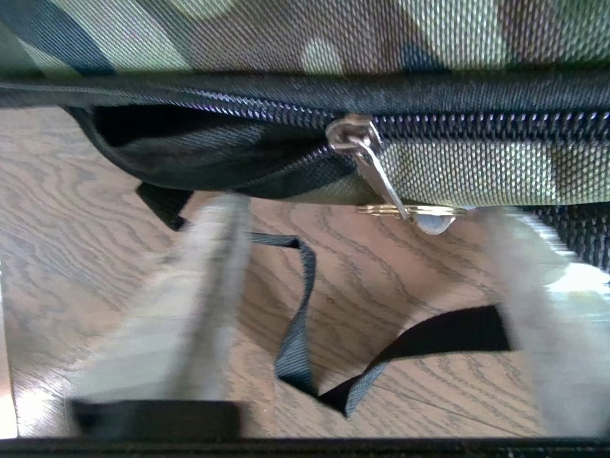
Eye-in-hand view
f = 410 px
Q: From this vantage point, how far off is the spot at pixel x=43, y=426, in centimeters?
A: It's 55.3 cm away.
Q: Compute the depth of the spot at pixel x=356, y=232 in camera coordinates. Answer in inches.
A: Depth: 10.2 in.
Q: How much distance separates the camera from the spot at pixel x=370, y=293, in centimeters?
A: Its depth is about 26.1 cm.
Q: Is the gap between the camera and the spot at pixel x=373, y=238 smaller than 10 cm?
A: No.
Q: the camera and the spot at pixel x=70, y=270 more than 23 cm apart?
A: Yes.
